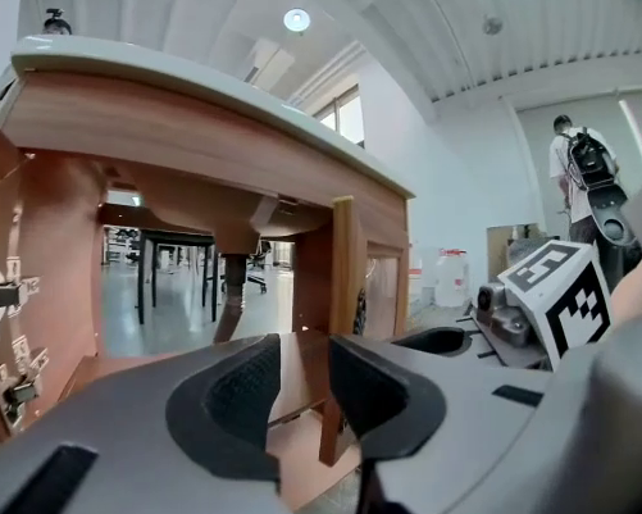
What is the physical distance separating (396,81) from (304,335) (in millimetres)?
2670

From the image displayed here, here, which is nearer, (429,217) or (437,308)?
(437,308)

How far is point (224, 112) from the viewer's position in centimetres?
13.2

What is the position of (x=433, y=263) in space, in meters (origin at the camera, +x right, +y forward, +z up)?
(1.143, 1.852, -0.079)

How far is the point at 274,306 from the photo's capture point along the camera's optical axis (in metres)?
1.32

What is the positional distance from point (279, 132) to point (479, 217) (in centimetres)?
277.6

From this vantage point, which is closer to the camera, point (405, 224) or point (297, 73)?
point (405, 224)

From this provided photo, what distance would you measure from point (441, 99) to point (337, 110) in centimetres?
274.5

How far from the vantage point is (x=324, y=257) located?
56.5cm

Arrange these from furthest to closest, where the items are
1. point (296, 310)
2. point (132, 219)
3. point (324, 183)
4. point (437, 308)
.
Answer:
point (437, 308), point (296, 310), point (132, 219), point (324, 183)

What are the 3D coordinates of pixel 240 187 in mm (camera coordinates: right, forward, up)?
(-72, 157, 62)

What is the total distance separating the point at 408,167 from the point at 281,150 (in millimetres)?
3120

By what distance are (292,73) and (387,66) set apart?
4.06 m

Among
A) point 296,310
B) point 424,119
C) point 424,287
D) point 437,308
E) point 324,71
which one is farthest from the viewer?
point 324,71

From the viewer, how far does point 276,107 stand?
0.15 meters

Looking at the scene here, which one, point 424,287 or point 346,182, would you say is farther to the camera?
point 424,287

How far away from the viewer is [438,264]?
5.871 ft

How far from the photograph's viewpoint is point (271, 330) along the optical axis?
0.86 meters

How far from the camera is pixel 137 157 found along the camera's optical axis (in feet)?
0.30

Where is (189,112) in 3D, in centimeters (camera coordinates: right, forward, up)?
(-10.6, 11.1, 11.8)

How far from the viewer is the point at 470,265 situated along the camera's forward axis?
83.95 inches

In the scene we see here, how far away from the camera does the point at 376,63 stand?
2.83 metres

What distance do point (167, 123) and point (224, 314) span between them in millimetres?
321
